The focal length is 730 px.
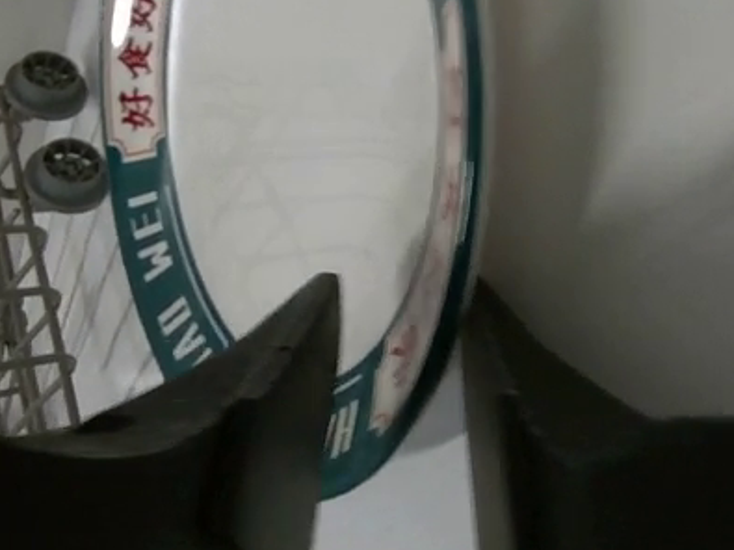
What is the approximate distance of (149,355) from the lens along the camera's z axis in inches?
12.47

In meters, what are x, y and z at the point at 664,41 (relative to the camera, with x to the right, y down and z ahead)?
(0.044, -0.035, 0.103)

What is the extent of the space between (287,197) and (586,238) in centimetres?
9.3

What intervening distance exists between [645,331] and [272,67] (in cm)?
12.2

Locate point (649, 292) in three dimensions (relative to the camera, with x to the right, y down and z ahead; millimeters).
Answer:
(45, 3, 113)

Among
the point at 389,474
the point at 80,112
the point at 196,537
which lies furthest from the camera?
the point at 80,112

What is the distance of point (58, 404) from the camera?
378 mm

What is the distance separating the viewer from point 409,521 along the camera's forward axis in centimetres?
17.6

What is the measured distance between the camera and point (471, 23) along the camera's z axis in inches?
4.36

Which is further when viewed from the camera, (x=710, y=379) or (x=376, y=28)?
(x=376, y=28)

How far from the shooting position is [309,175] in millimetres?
182

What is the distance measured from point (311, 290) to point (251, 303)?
8.5 cm

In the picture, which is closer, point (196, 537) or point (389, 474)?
point (196, 537)

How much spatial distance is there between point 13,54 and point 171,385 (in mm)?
336

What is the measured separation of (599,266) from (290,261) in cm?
9.7

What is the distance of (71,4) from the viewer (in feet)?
1.162

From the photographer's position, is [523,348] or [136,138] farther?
[136,138]

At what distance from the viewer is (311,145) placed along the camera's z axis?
181 millimetres

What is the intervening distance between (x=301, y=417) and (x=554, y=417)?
0.052m

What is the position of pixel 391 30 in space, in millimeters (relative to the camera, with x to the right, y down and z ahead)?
(5, -51, 150)

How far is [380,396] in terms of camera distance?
157 mm

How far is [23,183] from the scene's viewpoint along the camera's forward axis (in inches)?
12.96

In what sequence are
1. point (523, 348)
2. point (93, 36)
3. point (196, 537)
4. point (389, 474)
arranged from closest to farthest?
point (196, 537) → point (523, 348) → point (389, 474) → point (93, 36)
